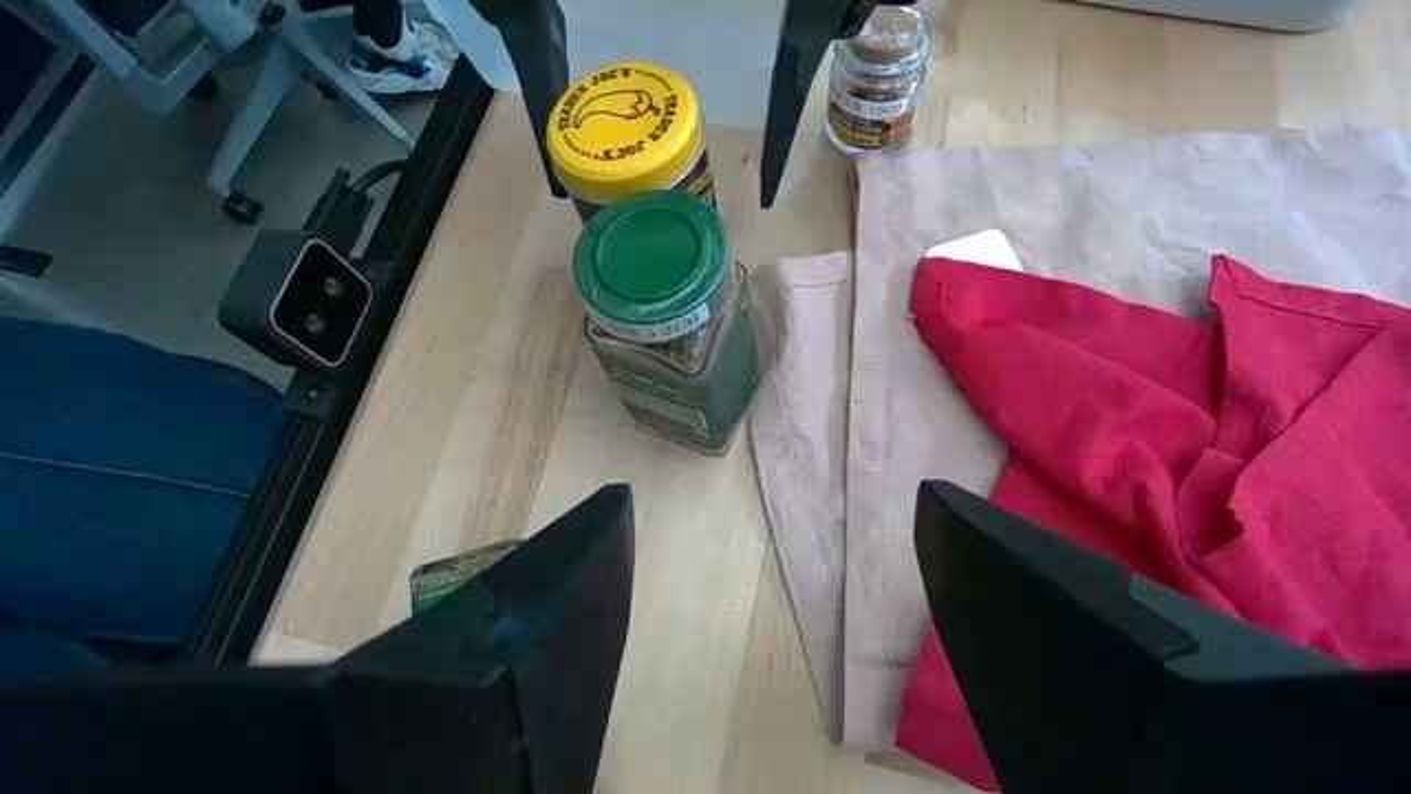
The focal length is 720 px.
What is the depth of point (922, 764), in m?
0.236
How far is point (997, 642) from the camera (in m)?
0.083
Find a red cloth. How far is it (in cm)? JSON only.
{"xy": [1207, 433], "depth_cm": 24.7}
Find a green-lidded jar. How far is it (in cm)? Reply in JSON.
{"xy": [658, 274], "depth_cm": 19.8}
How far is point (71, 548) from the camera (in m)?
0.475
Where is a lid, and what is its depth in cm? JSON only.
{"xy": [625, 122], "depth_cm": 21.7}
